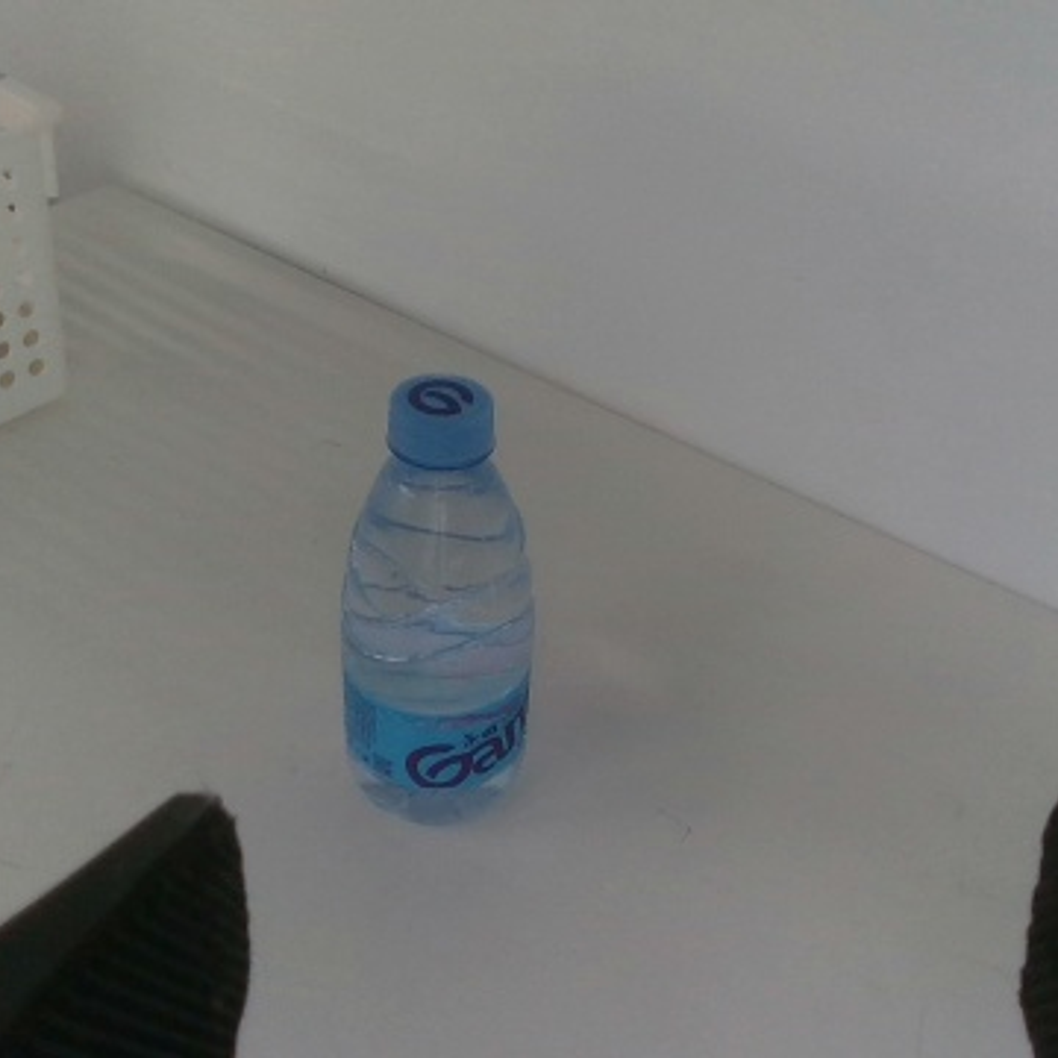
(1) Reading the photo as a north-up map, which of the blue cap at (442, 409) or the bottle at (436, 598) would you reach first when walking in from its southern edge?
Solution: The bottle
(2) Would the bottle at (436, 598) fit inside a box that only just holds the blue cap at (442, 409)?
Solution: No
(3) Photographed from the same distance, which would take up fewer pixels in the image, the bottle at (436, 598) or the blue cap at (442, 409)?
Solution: The blue cap
